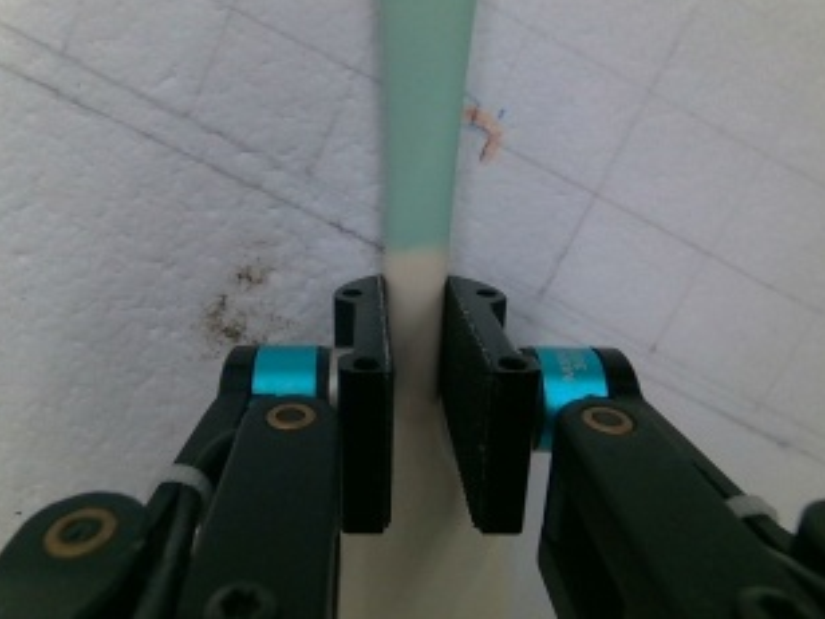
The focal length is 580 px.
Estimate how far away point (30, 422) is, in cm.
11.2
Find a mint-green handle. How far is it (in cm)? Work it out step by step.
Pixel: (416, 143)
Endpoints: (384, 113), (459, 113)
Apparent size = 459 - 384 = 75 px
Real size ≈ 1.2 cm
Depth = focal length · real size / apparent size = 580 · 1.2 / 75 = 9.3 cm
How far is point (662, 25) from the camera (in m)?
0.099
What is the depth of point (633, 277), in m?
0.106
